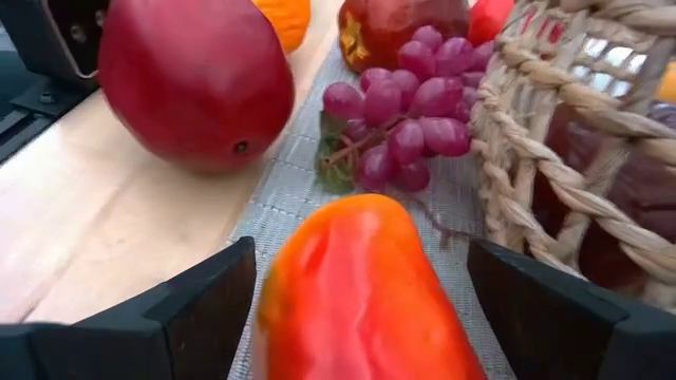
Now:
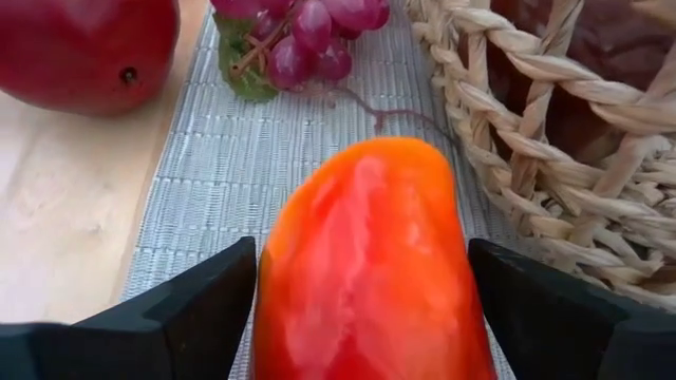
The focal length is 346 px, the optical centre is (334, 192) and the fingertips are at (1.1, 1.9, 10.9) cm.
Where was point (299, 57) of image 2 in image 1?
[387, 165]
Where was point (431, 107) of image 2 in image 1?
[482, 226]
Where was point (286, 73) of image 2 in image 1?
[372, 176]
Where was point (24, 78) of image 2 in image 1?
[156, 127]
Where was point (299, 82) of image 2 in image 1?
[379, 186]
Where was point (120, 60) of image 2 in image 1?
[240, 135]
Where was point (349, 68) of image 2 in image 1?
[426, 184]
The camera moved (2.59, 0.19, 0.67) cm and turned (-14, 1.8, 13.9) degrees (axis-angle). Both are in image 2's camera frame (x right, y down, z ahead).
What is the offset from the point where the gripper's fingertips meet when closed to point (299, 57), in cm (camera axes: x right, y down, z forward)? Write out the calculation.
In image 1: (387, 165)
Lens distortion: small
Without the rotation = (387, 165) rotated by (14, -1.8, -13.9) degrees = (360, 66)
Shift in x = 360 − 299 = 61 px
Pixels from centre = 360 − 334 = 26 px
Depth = (focal length × move right − pixels from centre × move ahead) ÷ shift = (346 × 2.59 − 26 × 0.67) ÷ 61 = (896.14 − 17.42) ÷ 61 = 878.72 ÷ 61 = 14.4 cm
Right of the camera = (x − centre x) × depth ÷ focal length = (299 − 334) × 14.4 ÷ 346 = -1.5 cm
Down from the camera = (y − centre y) × depth ÷ focal length = (57 − 192) × 14.4 ÷ 346 = -5.6 cm
Offset = (right, down, depth) − fingertips = (-1.5, -5.6, 14.4) − (1.1, 1.9, 10.9) = (-2.6, -7.5, 3.5) cm
Between the fingers? no
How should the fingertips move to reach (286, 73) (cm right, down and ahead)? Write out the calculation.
In image 1: (372, 176)
Lens distortion: small
Without the rotation = (372, 176) rotated by (14, -1.8, -13.9) degrees = (347, 82)
Shift in x = 347 − 286 = 61 px
Pixels from centre = 347 − 334 = 13 px
Depth = (focal length × move right − pixels from centre × move ahead) ÷ shift = (346 × 2.59 − 13 × 0.67) ÷ 61 = (896.14 − 8.71) ÷ 61 = 887.43 ÷ 61 = 14.5 cm
Right of the camera = (x − centre x) × depth ÷ focal length = (286 − 334) × 14.5 ÷ 346 = -2.0 cm
Down from the camera = (y − centre y) × depth ÷ focal length = (73 − 192) × 14.5 ÷ 346 = -5.0 cm
Offset = (right, down, depth) − fingertips = (-2.0, -5.0, 14.5) − (1.1, 1.9, 10.9) = (-3.1, -6.9, 3.6) cm
Between the fingers? no
